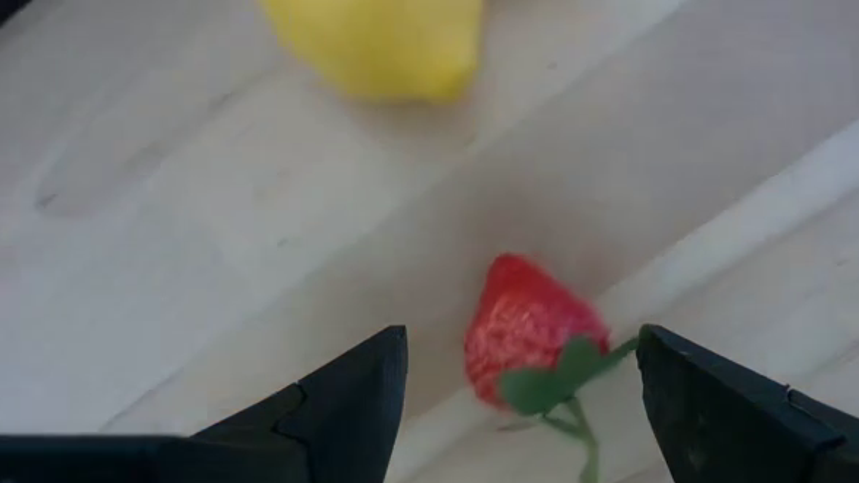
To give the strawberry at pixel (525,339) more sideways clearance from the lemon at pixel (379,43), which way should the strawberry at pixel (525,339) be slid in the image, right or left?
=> right
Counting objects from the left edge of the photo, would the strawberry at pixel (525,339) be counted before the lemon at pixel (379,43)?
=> no
